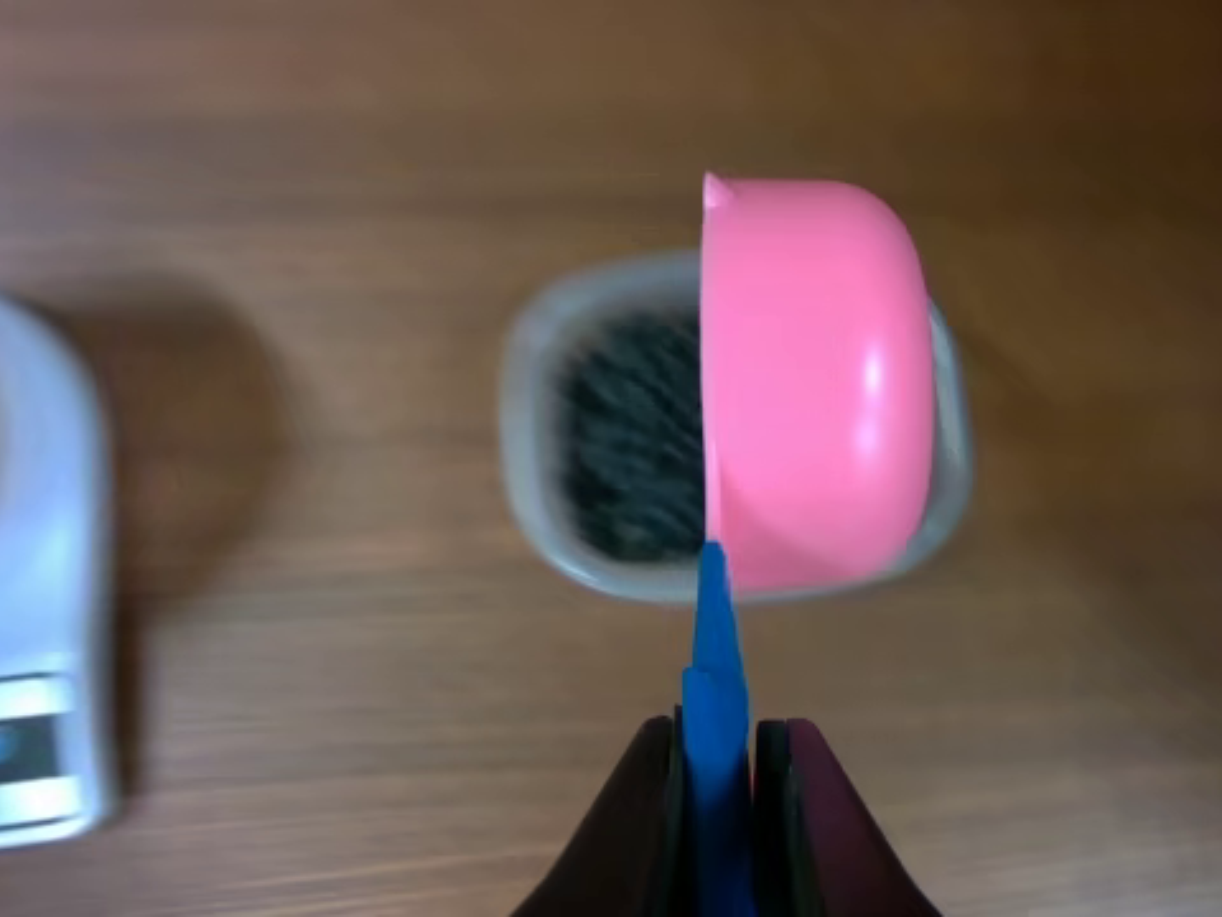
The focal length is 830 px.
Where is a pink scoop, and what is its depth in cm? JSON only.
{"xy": [813, 304], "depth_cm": 12.9}
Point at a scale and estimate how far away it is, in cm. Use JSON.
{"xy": [21, 780], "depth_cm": 30.1}
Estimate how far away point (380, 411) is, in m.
0.351
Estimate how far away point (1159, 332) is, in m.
0.393
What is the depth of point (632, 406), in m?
0.310
